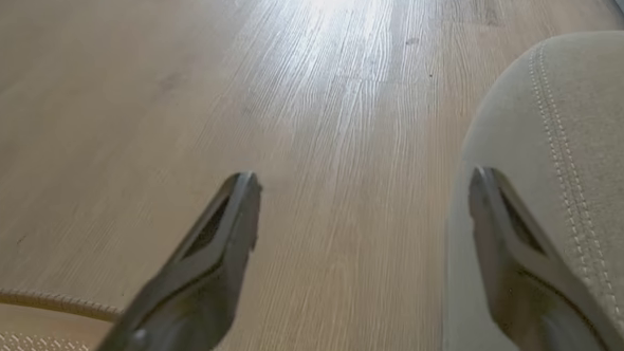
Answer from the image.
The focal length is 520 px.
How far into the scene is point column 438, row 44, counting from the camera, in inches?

40.1 in

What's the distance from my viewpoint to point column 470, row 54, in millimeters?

993 mm

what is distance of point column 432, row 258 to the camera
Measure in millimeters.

656 mm

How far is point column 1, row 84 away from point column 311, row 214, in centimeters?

59.3 cm

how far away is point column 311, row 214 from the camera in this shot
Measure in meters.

0.708 m

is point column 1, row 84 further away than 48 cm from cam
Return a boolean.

True

